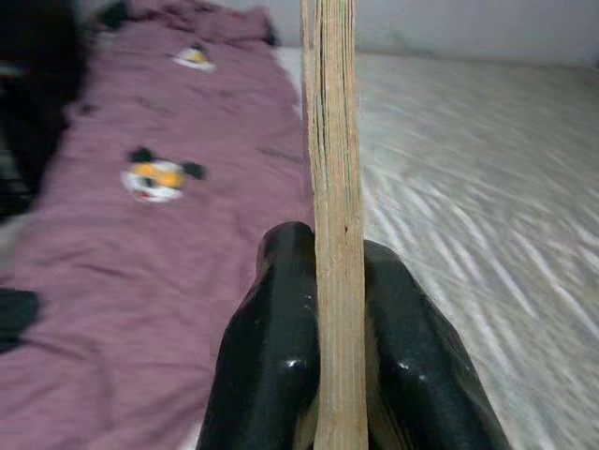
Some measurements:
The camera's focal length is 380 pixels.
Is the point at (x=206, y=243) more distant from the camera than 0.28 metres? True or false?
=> true
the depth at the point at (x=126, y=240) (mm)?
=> 488 millimetres
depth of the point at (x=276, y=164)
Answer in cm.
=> 65.9 centimetres
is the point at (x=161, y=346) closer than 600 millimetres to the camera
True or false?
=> true
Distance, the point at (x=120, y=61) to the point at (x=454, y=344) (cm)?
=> 100.6 centimetres
